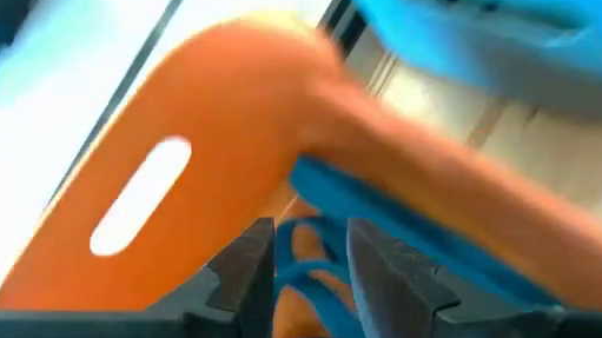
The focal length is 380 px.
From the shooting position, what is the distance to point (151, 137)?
0.143 m

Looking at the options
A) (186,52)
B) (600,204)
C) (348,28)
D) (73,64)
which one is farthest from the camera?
(73,64)

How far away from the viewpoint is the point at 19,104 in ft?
6.233

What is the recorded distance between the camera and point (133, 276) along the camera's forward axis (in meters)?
0.174

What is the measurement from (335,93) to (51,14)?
245.0 centimetres

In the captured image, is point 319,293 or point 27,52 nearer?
point 319,293

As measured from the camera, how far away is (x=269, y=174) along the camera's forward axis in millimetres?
201

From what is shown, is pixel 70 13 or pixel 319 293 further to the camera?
pixel 70 13

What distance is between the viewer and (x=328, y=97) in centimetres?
15.4

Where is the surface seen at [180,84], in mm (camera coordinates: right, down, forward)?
(-44, -31, 137)

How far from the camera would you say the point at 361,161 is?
20.0 centimetres

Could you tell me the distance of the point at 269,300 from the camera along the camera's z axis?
0.284ft

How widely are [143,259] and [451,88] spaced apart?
0.599 ft

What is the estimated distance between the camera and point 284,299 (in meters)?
0.192

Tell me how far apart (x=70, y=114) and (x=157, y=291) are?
1.854m

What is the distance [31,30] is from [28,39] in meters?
0.060

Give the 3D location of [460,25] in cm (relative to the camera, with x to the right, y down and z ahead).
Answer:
(5.7, -5.2, 14.0)
